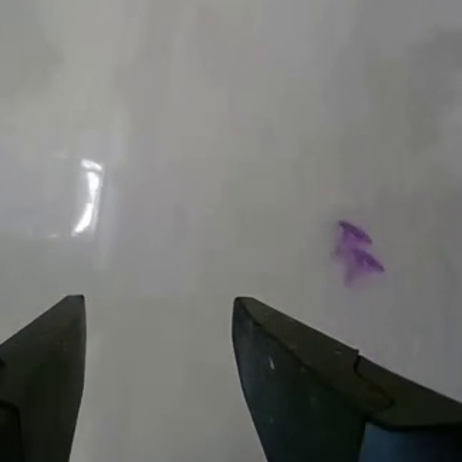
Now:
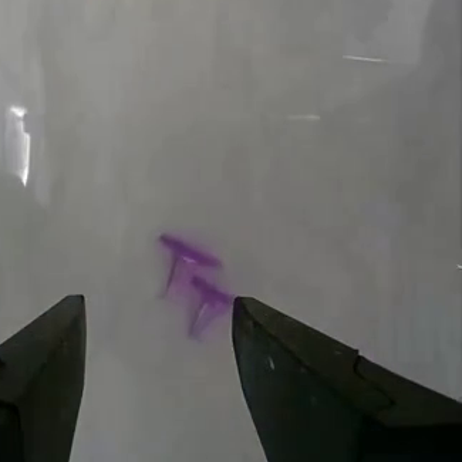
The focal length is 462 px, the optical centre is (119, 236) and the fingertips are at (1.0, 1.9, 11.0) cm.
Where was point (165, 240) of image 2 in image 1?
[341, 223]
